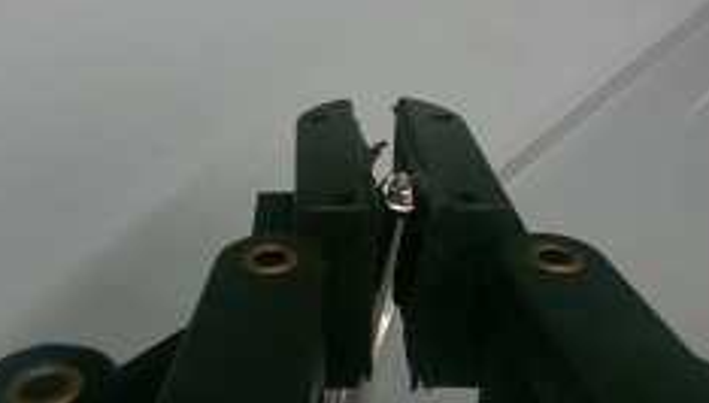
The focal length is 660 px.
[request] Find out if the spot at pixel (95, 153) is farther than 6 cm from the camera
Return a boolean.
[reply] true
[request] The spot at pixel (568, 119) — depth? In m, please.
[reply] It's roughly 0.183 m from the lens.
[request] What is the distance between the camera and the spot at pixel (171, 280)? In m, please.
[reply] Maybe 0.130 m.
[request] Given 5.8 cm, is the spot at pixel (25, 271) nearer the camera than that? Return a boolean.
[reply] false
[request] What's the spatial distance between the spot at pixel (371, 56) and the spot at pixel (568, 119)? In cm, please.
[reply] The distance is about 5.7 cm.
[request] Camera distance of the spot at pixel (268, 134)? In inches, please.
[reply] Maybe 6.1 in.
